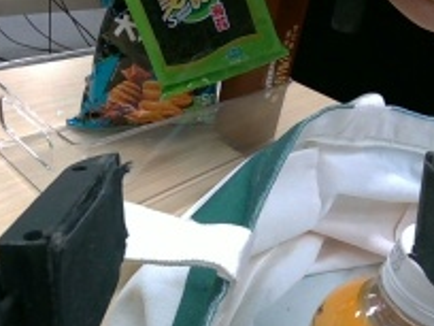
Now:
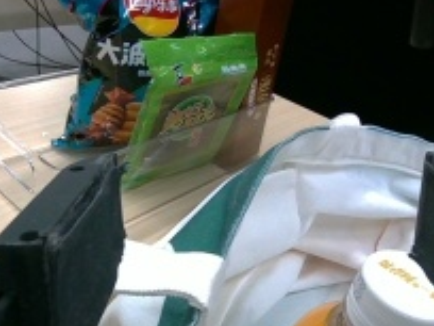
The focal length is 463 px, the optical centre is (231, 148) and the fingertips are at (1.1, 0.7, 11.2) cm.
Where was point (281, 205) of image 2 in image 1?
[302, 186]
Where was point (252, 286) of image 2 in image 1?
[270, 267]
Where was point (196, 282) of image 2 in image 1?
[225, 253]
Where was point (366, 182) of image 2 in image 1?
[387, 164]
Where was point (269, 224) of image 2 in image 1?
[288, 204]
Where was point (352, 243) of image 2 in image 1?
[371, 227]
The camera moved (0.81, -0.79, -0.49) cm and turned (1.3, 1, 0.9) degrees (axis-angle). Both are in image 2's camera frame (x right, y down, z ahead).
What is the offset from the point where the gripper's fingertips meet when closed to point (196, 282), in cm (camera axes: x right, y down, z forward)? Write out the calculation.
In image 1: (225, 253)
Lens distortion: small
Without the rotation = (225, 253) rotated by (-1.3, -1, -0.9) degrees = (219, 264)
Parallax in x = 219 − 196 = 23 px
Pixels from centre = 219 − 231 = -12 px
Depth = (focal length × move right − pixels from centre × move ahead) ÷ parallax = (463 × 0.81 − (-12) × (-0.49)) ÷ 23 = (375.03 − 5.88) ÷ 23 = 369.15 ÷ 23 = 16.1 cm
Right of the camera = (x − centre x) × depth ÷ focal length = (196 − 231) × 16.1 ÷ 463 = -1.2 cm
Down from the camera = (y − centre y) × depth ÷ focal length = (282 − 148) × 16.1 ÷ 463 = 4.7 cm
From the fingertips = (right, down, depth) − fingertips = (-1.2, 4.7, 16.1) − (1.1, 0.7, 11.2) = (-2.3, 4.0, 4.9) cm
If I closed now, would that point be between the fingertips? no
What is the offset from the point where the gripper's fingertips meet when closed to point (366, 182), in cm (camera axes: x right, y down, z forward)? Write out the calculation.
In image 1: (387, 164)
Lens distortion: small
Without the rotation = (387, 164) rotated by (-1.3, -1, -0.9) degrees = (379, 172)
Parallax in x = 379 − 366 = 13 px
Pixels from centre = 379 − 231 = 148 px
Depth = (focal length × move right − pixels from centre × move ahead) ÷ parallax = (463 × 0.81 − 148 × (-0.49)) ÷ 13 = (375.03 − (-72.52)) ÷ 13 = 447.55 ÷ 13 = 34.4 cm
Right of the camera = (x − centre x) × depth ÷ focal length = (366 − 231) × 34.4 ÷ 463 = 10.0 cm
Down from the camera = (y − centre y) × depth ÷ focal length = (182 − 148) × 34.4 ÷ 463 = 2.5 cm
From the fingertips = (right, down, depth) − fingertips = (10.0, 2.5, 34.4) − (1.1, 0.7, 11.2) = (8.9, 1.8, 23.2) cm
If I closed now, would that point be between the fingertips? no
